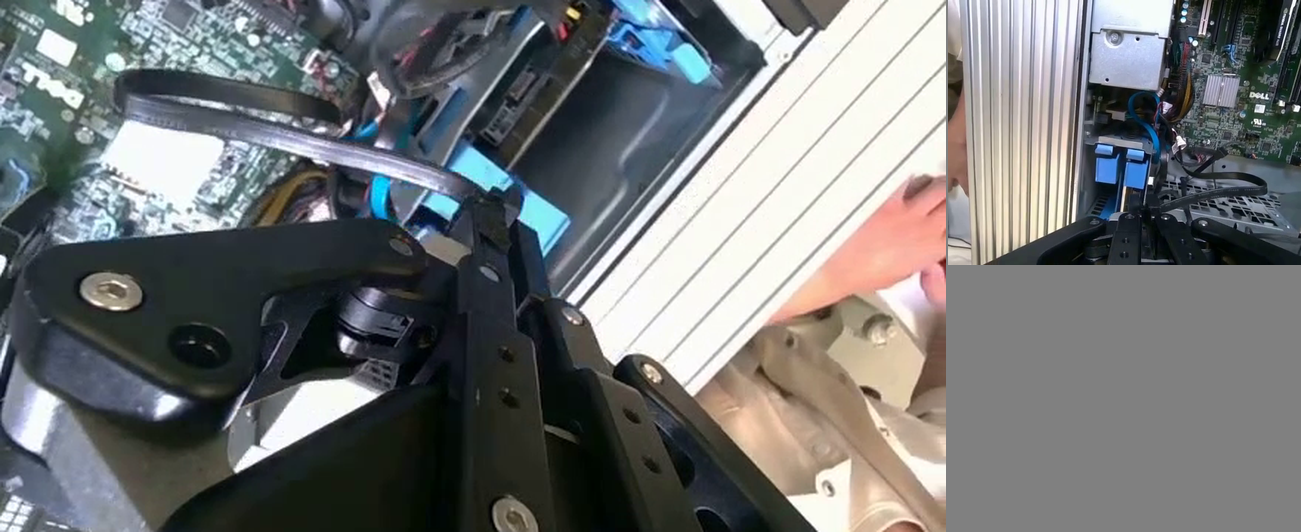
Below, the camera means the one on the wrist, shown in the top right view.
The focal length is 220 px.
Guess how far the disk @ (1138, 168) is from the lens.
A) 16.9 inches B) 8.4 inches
B
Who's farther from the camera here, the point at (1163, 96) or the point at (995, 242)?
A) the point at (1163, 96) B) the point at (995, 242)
B
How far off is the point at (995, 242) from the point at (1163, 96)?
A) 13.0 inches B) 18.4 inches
B
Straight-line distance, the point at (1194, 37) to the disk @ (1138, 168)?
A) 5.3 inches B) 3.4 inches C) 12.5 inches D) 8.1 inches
D
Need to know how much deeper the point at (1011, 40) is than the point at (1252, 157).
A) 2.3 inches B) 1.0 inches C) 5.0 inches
A
